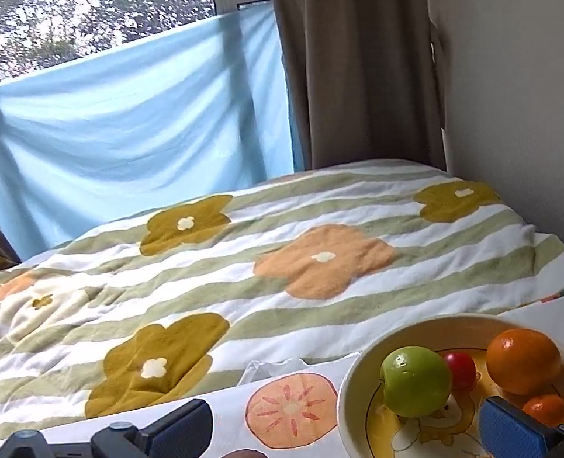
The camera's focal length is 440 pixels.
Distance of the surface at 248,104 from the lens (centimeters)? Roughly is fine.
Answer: 160 cm
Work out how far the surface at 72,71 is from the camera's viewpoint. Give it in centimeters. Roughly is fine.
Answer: 140 cm
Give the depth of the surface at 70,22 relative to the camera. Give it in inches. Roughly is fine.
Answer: 53 in
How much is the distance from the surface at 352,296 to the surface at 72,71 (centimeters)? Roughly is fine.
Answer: 131 cm
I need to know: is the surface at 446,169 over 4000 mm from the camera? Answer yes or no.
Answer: no
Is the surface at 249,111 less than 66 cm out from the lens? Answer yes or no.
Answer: no
